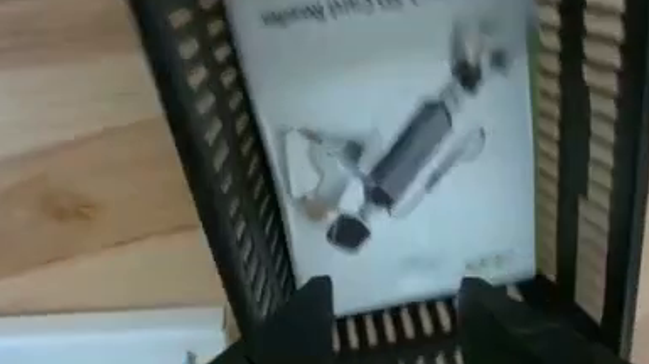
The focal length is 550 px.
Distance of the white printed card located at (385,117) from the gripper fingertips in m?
~0.114 meters.
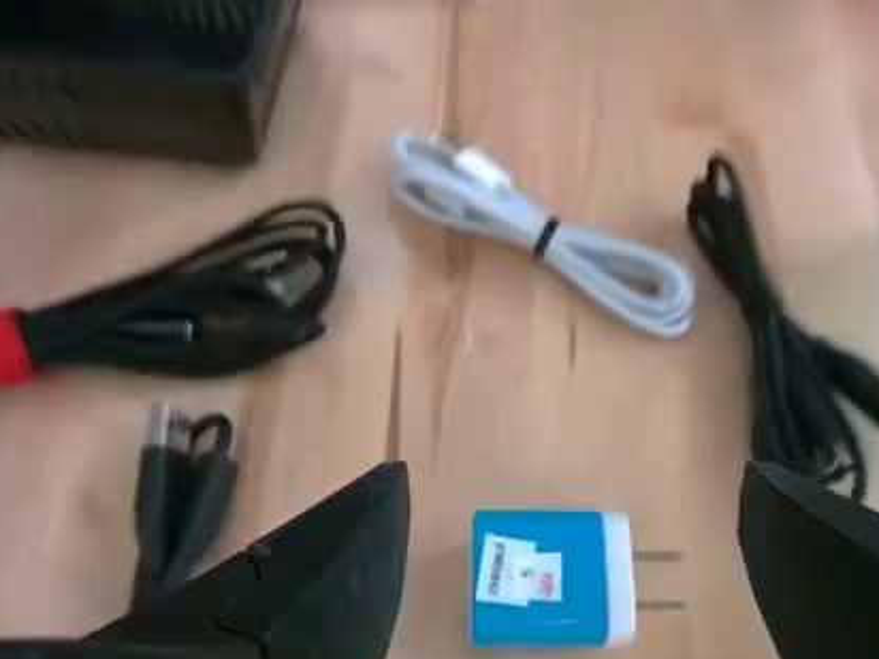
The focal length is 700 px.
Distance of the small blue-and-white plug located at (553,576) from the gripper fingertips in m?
~0.060 meters.
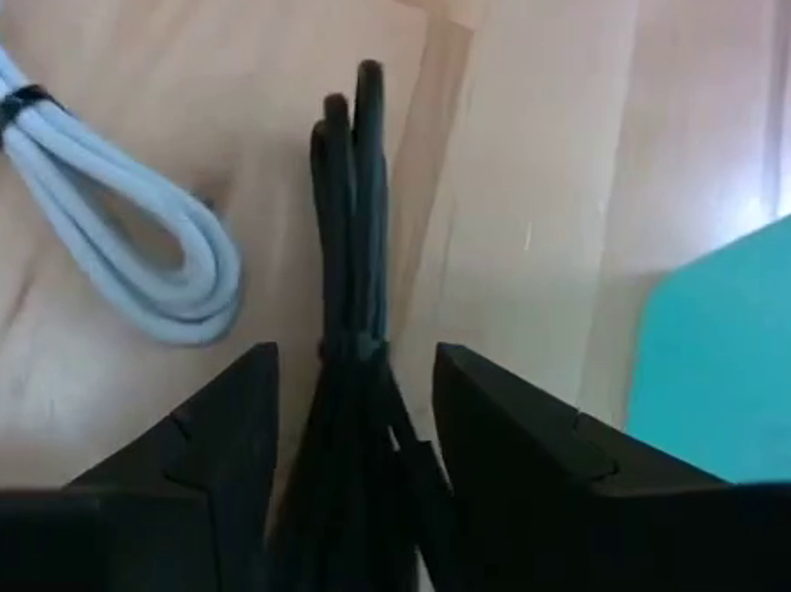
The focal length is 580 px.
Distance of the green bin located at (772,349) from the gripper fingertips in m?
~0.072 meters.
